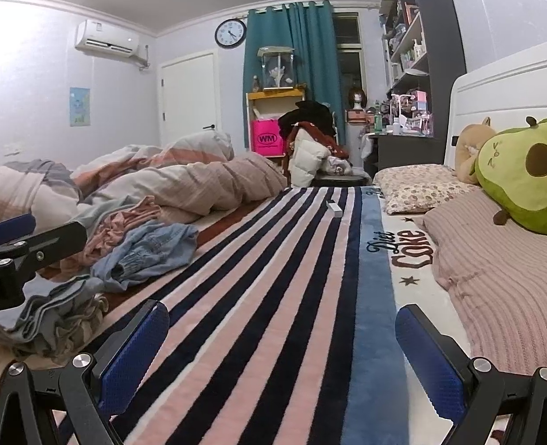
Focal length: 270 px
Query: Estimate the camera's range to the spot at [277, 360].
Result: approx. 12.4 inches
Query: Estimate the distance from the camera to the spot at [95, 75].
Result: approx. 86.2 inches
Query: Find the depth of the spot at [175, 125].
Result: approx. 132.2 inches
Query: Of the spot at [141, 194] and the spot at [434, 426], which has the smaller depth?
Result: the spot at [434, 426]
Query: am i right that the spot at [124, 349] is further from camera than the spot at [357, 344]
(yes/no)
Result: no
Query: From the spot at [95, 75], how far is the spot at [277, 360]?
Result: approx. 127.9 inches
